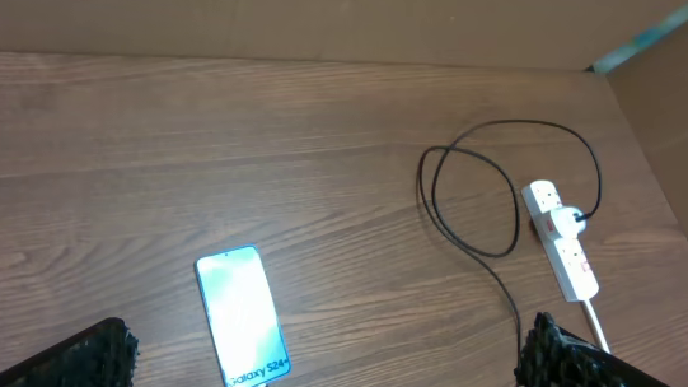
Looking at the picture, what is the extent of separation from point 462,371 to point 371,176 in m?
0.302

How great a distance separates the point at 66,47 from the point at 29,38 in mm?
38

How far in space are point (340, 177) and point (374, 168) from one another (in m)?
0.062

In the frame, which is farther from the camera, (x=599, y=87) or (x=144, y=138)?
(x=599, y=87)

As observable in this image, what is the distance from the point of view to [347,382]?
50.3 cm

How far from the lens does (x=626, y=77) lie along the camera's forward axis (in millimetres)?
969

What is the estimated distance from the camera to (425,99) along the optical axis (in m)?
0.733

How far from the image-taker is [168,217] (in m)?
0.494

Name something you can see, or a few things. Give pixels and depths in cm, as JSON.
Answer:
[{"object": "cardboard wall", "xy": [679, 106], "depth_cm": 88.1}]

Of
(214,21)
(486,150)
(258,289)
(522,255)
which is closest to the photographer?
(258,289)

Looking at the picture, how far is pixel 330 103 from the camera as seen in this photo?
2.137 ft

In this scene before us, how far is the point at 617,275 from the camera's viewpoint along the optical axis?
75.7 cm

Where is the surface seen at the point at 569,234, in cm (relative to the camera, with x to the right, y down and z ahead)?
(36.1, 6.6, 66.7)

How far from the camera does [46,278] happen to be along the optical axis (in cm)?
42.3

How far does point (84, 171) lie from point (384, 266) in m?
0.398

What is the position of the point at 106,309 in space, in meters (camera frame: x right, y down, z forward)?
(-0.255, 0.125, 0.434)

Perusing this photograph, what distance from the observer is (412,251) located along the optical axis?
0.607m

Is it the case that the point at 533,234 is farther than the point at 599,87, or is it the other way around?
the point at 599,87
